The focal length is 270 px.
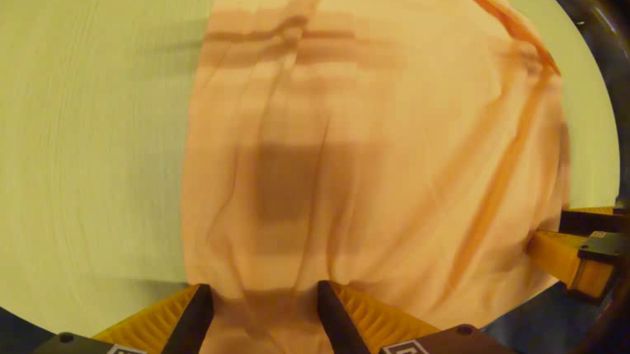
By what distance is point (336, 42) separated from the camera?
12.6cm

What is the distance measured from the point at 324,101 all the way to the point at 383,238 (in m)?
0.086

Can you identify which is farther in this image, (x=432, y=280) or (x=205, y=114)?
(x=432, y=280)

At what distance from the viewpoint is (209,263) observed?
116mm

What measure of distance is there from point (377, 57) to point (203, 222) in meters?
0.136

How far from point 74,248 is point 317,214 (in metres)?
0.140

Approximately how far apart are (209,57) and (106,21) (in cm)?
8.3

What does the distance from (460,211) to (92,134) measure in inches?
8.60

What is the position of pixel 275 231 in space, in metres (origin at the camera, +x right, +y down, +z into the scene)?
(-0.019, 0.030, 0.124)

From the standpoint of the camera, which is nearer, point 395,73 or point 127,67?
point 127,67

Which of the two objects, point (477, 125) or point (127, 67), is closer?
point (127, 67)

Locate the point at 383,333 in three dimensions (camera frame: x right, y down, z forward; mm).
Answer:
(29, 67, 82)

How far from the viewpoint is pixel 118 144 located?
104mm

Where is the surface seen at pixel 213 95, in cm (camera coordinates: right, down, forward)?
(-4.8, -4.5, 11.5)

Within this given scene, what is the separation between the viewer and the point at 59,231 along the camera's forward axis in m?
0.095

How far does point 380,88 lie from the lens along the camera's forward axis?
132 millimetres

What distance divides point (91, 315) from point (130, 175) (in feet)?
0.378

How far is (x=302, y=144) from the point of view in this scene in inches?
4.90

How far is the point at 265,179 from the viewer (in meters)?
0.122

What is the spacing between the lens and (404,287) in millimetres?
140

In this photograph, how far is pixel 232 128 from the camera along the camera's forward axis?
0.117 metres
